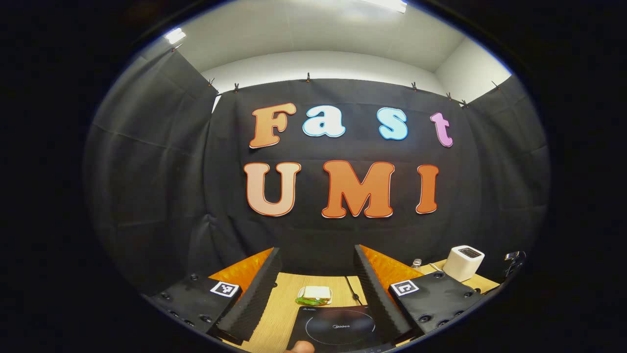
the sandwich at (315, 295) vs point (231, 171) farther:
point (231, 171)
Euclidean the sandwich at (315, 295)–point (382, 97):
119 cm
lens-to-point (212, 242) distance:
66 cm
proximity winner point (320, 184) vs point (272, 107):
point (320, 184)
